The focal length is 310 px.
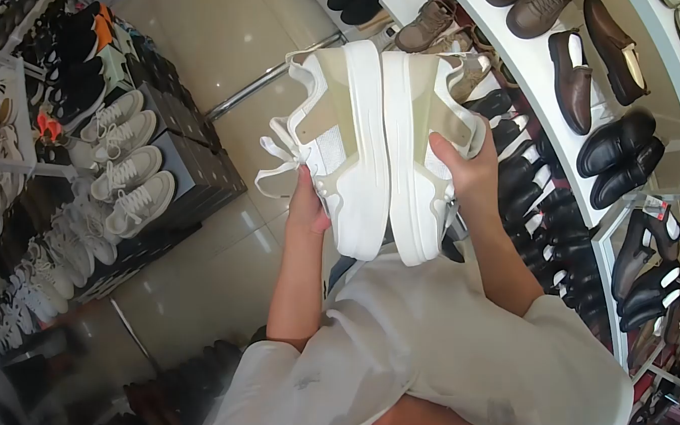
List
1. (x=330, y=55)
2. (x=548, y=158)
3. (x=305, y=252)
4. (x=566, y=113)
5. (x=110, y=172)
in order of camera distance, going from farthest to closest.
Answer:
(x=548, y=158)
(x=110, y=172)
(x=566, y=113)
(x=305, y=252)
(x=330, y=55)

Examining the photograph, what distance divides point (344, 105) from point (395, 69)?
3.22 inches

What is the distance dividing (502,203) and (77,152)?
5.216 feet

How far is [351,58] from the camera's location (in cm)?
33.7

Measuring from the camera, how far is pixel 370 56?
0.34m

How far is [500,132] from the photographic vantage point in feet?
2.96

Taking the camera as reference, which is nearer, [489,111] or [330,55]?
[330,55]

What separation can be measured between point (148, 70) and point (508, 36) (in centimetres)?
127.5

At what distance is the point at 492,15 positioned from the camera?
0.56 metres

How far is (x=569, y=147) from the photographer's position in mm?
578

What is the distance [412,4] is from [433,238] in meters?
0.96

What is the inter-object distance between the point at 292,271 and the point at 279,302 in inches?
2.08

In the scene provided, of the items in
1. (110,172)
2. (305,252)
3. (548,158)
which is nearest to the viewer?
(305,252)

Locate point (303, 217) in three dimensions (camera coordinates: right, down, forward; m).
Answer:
(-0.048, 0.007, 0.415)

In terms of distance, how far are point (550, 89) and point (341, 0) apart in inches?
33.60

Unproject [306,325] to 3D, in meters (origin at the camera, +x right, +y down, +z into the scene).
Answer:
(-0.048, 0.166, 0.432)

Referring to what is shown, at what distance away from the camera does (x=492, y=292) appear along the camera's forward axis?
0.35 meters

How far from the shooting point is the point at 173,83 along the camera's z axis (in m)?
1.19

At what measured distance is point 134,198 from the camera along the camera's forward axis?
0.75 m

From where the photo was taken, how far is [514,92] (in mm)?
903

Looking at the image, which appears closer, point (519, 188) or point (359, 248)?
point (359, 248)

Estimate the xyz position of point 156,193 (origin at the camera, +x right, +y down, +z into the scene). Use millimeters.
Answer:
(-533, -41, 789)

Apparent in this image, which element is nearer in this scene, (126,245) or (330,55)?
(330,55)
